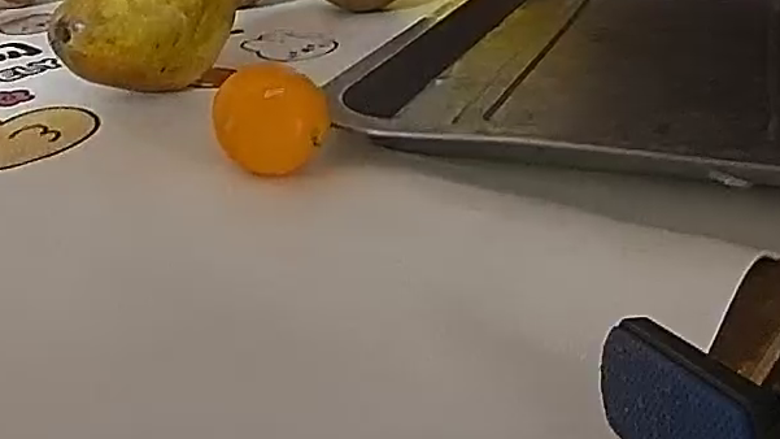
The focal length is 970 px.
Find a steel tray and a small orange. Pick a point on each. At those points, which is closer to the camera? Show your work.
Steel tray: pixel (727, 68), depth ≈ 36.3 cm
Small orange: pixel (265, 108), depth ≈ 28.6 cm
Compare the depths: 28.6 < 36.3
Closer: small orange
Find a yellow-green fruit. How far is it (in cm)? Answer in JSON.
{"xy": [149, 21], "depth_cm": 34.4}
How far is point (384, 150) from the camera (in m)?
0.308
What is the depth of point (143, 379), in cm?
19.5
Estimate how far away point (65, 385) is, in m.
0.193
